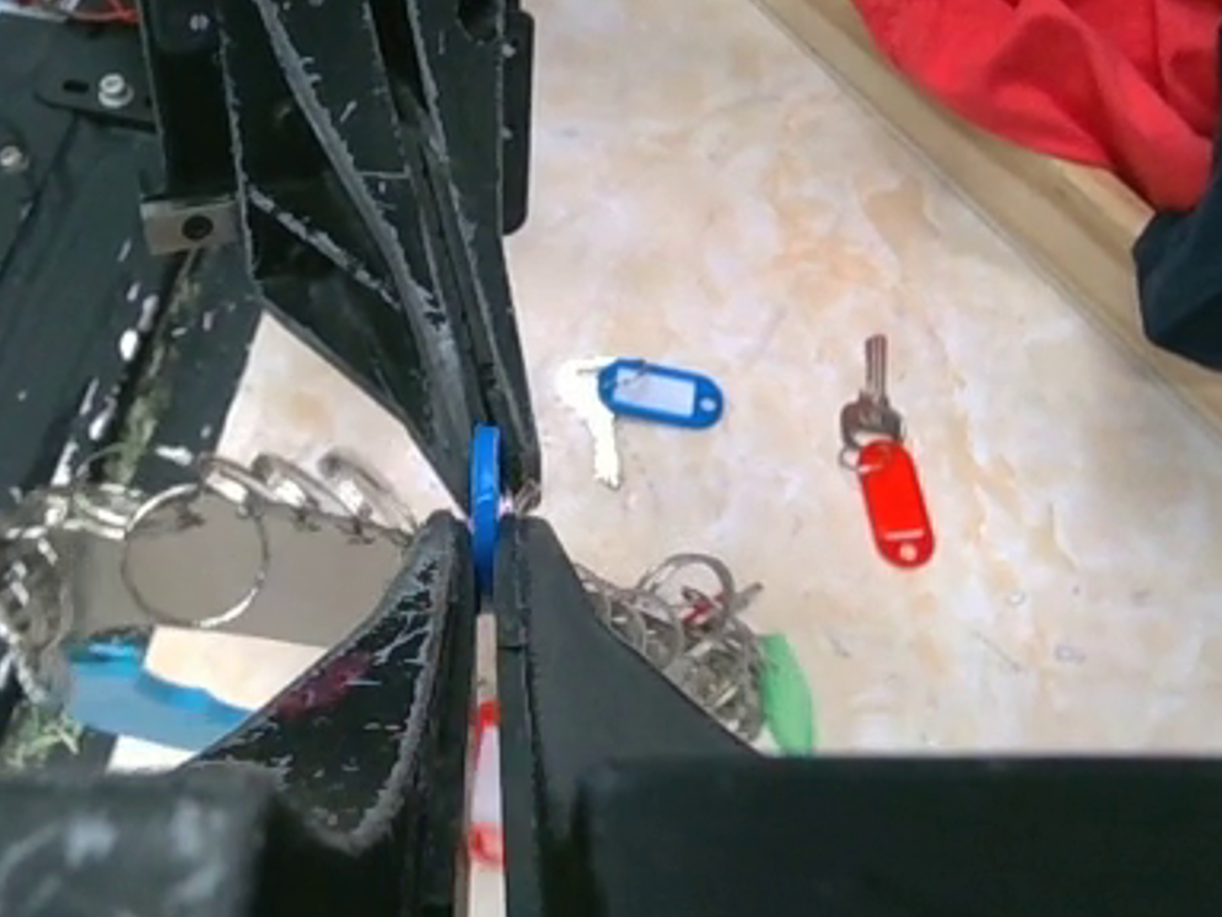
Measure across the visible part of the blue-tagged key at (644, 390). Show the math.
Actual span ≈ 4.8 cm
Endpoints: (598, 382), (723, 405)
Apparent span = √((723 − 598)² + (405 − 382)²) = 127 px
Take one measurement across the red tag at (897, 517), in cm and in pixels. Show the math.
Actual span ≈ 4.8 cm
Endpoints: (879, 440), (910, 566)
Apparent span = √((910 − 879)² + (566 − 440)²) = 130 px
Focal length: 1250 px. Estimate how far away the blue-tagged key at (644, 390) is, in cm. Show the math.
Distance from the camera = focal length × actual span ÷ apparent span = 1250 × 4.8 ÷ 127 = 47.2 cm
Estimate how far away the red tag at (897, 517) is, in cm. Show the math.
Distance from the camera = focal length × actual span ÷ apparent span = 1250 × 4.8 ÷ 130 = 46.2 cm
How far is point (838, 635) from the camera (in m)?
0.432
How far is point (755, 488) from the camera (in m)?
0.457
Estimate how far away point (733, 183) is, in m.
0.524
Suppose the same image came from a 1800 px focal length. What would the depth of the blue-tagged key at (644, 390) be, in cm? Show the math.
Distance from the camera = focal length × actual span ÷ apparent span = 1800 × 4.8 ÷ 127 = 68.0 cm
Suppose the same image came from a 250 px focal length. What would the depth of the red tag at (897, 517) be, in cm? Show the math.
Distance from the camera = focal length × actual span ÷ apparent span = 250 × 4.8 ÷ 130 = 9.2 cm
